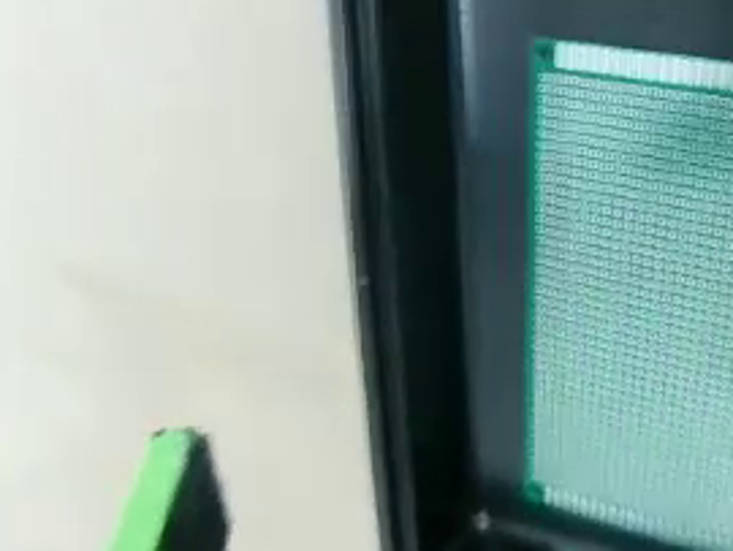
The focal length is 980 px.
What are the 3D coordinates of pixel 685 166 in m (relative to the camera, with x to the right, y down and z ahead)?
(0.064, -0.022, 0.191)

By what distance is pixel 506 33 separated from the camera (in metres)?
0.202

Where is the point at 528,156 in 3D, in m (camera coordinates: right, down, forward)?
(0.035, -0.026, 0.210)

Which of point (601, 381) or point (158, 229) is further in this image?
point (158, 229)

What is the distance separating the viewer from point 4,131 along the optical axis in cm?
32.8

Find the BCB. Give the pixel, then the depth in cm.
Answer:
(715, 280), 19.6 cm

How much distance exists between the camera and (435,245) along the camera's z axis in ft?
0.714

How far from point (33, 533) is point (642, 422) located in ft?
1.042

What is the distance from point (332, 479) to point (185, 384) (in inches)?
2.34

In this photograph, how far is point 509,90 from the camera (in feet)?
0.677

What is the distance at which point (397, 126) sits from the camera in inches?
7.86

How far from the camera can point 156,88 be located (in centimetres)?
27.4

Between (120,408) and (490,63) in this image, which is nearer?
(490,63)

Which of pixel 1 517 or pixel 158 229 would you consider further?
pixel 1 517

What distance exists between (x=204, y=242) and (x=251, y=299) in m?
0.022

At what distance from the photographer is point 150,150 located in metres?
0.284

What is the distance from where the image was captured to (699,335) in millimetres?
203

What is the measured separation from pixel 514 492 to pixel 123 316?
0.146m
